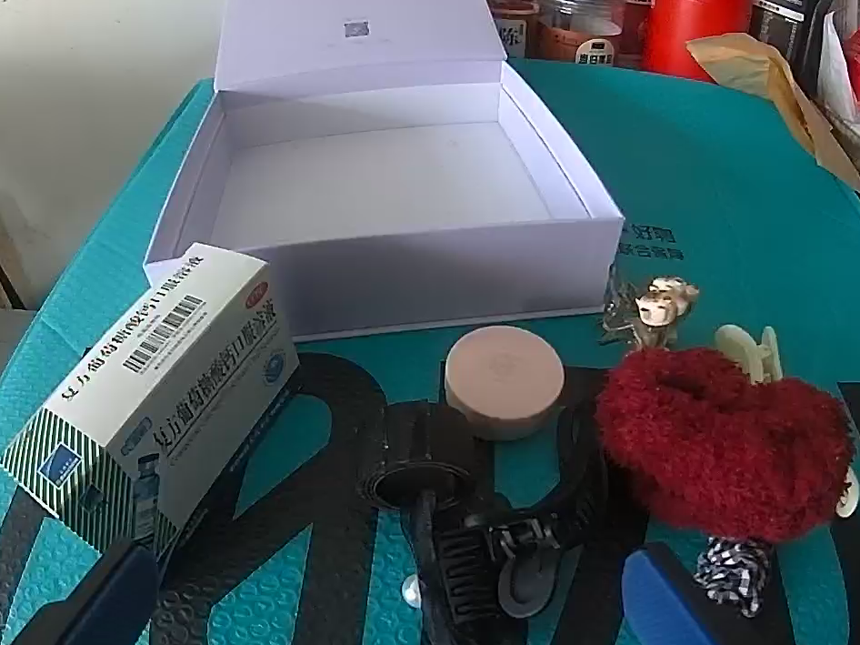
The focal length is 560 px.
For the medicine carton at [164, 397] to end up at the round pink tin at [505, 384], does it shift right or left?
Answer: Right.
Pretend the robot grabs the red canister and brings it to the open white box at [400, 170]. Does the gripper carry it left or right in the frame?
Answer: Left.
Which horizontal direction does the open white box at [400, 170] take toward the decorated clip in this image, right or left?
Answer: Right.
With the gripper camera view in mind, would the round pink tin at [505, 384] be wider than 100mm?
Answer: No.
